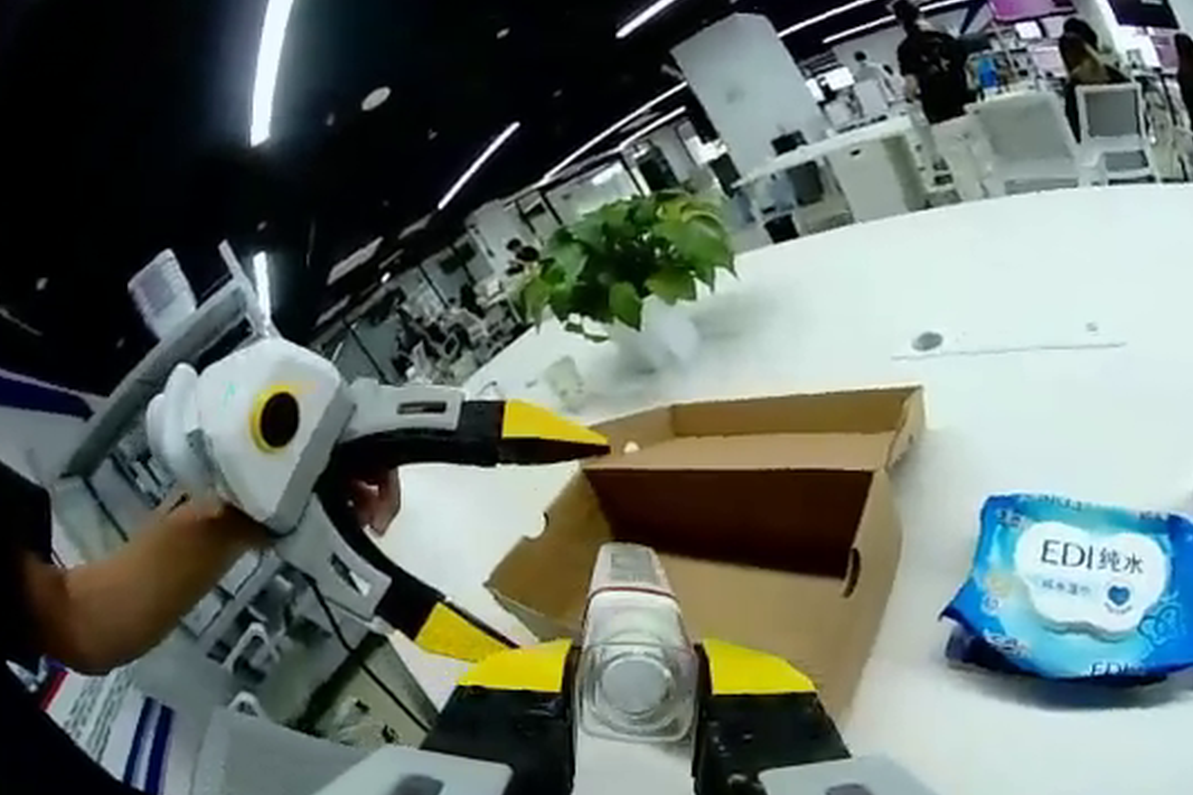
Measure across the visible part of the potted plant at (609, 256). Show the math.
Real size ≈ 22.9 cm
Edges: (561, 231), (690, 299)
Apparent size = sqrt((690 - 561)^2 + (299 - 231)^2) = 146 px
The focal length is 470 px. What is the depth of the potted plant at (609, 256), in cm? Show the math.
Depth = focal length * real size / apparent size = 470 * 22.9 / 146 = 73.7 cm
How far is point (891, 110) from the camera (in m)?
3.763
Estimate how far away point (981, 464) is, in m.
0.309
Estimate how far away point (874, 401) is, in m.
0.394
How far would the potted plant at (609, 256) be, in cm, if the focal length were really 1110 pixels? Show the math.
Depth = focal length * real size / apparent size = 1110 * 22.9 / 146 = 174.1 cm
